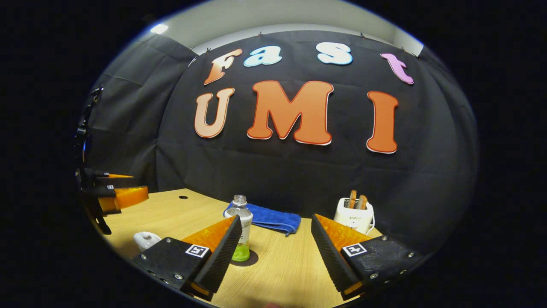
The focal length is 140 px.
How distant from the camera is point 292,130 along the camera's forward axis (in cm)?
47.6

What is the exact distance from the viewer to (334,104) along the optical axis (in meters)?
0.428

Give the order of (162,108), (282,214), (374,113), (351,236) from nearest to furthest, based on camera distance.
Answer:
(351,236), (374,113), (282,214), (162,108)

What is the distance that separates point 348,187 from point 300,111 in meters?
0.361

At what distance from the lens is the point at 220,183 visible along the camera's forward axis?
605 mm

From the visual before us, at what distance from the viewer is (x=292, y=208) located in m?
0.519

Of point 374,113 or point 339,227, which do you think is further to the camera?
point 374,113

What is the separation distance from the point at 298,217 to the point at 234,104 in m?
0.610

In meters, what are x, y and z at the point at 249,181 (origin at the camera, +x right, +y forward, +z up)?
(-0.105, 0.555, -0.113)

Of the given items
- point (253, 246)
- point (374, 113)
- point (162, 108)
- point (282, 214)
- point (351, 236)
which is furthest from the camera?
point (162, 108)

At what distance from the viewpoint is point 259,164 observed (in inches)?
20.97

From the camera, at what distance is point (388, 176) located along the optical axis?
1.266ft

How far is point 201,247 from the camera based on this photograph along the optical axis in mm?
63

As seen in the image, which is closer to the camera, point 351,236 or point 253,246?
point 351,236

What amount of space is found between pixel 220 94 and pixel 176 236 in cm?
69.1

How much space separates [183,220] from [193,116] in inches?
23.07

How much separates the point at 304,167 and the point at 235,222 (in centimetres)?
39.5

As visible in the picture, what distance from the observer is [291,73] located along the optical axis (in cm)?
47.2

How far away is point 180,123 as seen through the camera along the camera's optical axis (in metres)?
0.642

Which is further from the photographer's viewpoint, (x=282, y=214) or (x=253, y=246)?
(x=282, y=214)

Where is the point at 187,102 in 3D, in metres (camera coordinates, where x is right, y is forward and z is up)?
(-0.526, 0.641, 0.379)

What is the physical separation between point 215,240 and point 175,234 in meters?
0.366

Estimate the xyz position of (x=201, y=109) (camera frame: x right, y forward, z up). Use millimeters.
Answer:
(-392, 615, 291)
